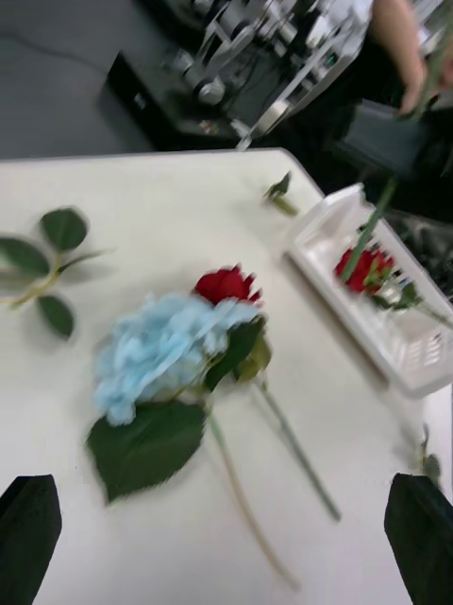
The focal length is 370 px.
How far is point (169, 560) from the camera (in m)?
0.277
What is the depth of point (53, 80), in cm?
179.1
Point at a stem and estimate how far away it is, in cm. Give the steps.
Pixel: (293, 441)
Edge pixels: (258, 381), (338, 521)
Apparent span = √((338 − 258)² + (521 − 381)²) = 161 px
True span ≈ 17.7 cm
Depth = focal length × true span ÷ apparent span = 370 × 17.7 ÷ 161 = 40.7 cm
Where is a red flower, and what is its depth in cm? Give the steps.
Pixel: (222, 285)
Edge pixels: (195, 286), (252, 283)
Apparent span = √((252 − 195)² + (286 − 283)²) = 57 px
True span ≈ 6.5 cm
Depth = focal length × true span ÷ apparent span = 370 × 6.5 ÷ 57 = 42.2 cm
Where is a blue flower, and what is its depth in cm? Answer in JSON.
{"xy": [170, 343], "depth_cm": 30.7}
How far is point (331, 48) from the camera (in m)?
2.303
